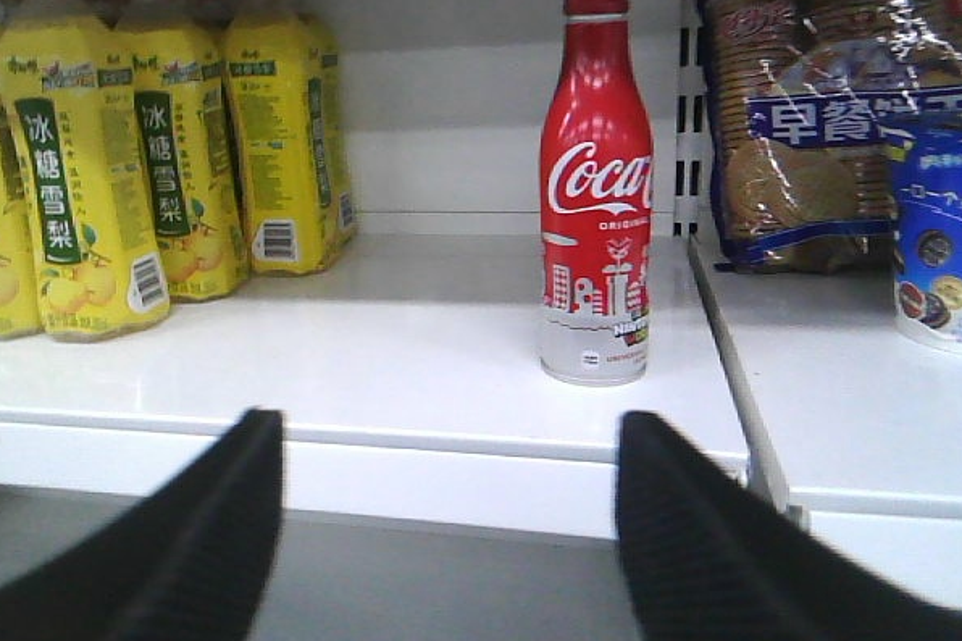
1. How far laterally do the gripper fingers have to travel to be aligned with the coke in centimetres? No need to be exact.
right by 6 cm
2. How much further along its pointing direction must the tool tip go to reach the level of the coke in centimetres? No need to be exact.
24 cm
